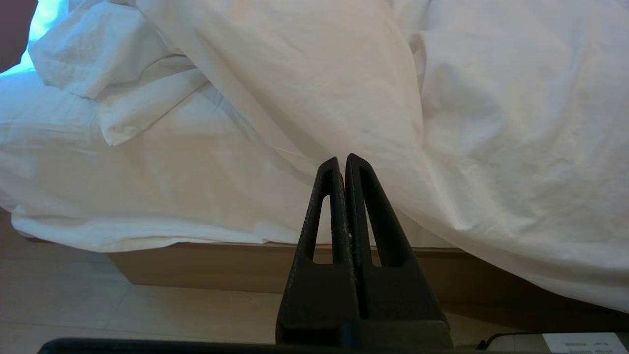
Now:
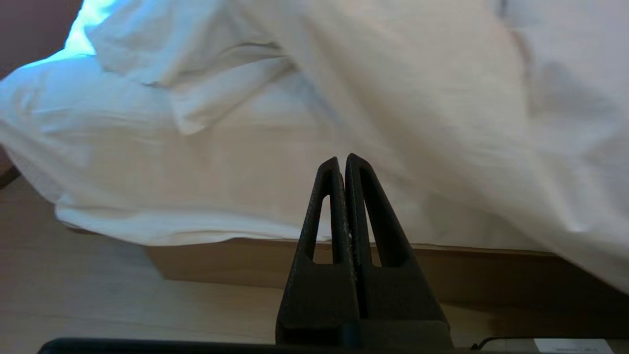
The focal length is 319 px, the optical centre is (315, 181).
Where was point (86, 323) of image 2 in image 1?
[53, 331]
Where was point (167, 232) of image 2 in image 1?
[115, 238]
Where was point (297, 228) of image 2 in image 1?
[235, 231]
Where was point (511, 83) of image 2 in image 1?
[399, 86]
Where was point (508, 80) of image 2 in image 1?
[396, 84]
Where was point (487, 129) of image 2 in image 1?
[372, 132]
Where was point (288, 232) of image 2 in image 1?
[229, 236]
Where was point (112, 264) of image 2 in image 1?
[83, 272]
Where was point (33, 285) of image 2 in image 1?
[4, 294]
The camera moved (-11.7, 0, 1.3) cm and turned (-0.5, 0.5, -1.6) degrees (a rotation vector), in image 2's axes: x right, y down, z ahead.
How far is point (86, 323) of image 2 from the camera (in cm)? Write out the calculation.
Match in image 1: (53, 331)
Lens distortion: small
Corrected for the turn = (53, 331) rotated by (0.5, -0.5, 1.6) degrees = (45, 321)
Shift in x = 45 - 86 = -41 px
Pixels from centre = 45 - 315 = -270 px
Depth = (focal length * move right - pixels from centre * move ahead) / shift = (319 * (-11.7) - (-270) * 1.3) / (-41) = (-3732.3 - (-351)) / (-41) = -3381.3 / (-41) = 82.5 cm
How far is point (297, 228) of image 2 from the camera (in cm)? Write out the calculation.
Match in image 1: (235, 231)
Lens distortion: small
Corrected for the turn = (235, 231) rotated by (0.5, -0.5, 1.6) degrees = (231, 226)
Shift in x = 231 - 297 = -66 px
Pixels from centre = 231 - 315 = -84 px
Depth = (focal length * move right - pixels from centre * move ahead) / shift = (319 * (-11.7) - (-84) * 1.3) / (-66) = (-3732.3 - (-109.2)) / (-66) = -3623.1 / (-66) = 54.9 cm
